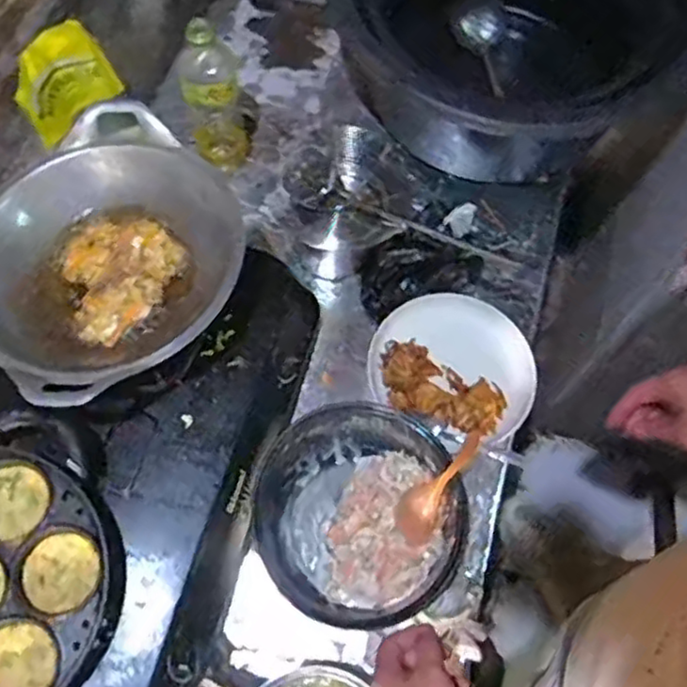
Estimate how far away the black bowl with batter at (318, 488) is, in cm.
81.3
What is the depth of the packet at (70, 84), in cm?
92.7
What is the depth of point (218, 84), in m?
0.926
